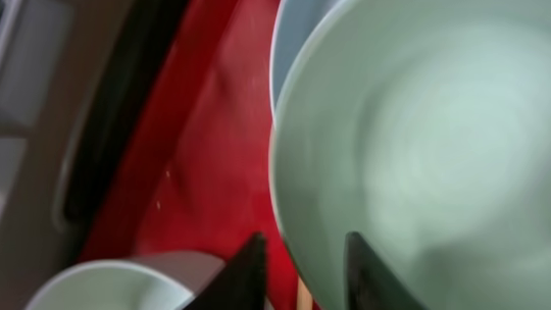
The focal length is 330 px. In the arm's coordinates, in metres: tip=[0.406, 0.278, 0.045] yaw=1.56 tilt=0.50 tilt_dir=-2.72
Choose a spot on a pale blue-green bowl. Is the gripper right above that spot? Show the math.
Pale blue-green bowl: pixel (462, 137)
Spot straight below the gripper: (322, 222)
Gap right in the image ~ 0.050 m
Gap up in the image ~ 0.032 m
Image right, in the arm's axes = (cos(yaw), sin(yaw)) = (cos(1.56), sin(1.56)) = (0.011, 1.000)
Image up, in the arm's axes = (-sin(yaw), cos(yaw)) = (-1.000, 0.011)
Move = gap right * image right + gap up * image up = 0.050 * (0.011, 1.000) + 0.032 * (-1.000, 0.011) = (-0.031, 0.050) m
Goal = tip + move = (0.406, 0.278) + (-0.031, 0.050) = (0.375, 0.328) m
Distance to move = sqrt((-0.031)**2 + 0.050**2) = 0.059 m
Lined up (within 0.02 m)? 0.059 >= 0.02, so no
